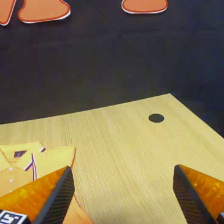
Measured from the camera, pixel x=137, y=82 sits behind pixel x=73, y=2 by 25cm.
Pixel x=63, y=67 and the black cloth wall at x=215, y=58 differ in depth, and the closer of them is pixel x=63, y=67.
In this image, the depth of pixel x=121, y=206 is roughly 38cm.
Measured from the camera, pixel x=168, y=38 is 60cm away.
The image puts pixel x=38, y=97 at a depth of 63cm.
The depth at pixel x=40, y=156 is 50cm.
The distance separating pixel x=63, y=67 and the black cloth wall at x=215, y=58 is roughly 60cm.
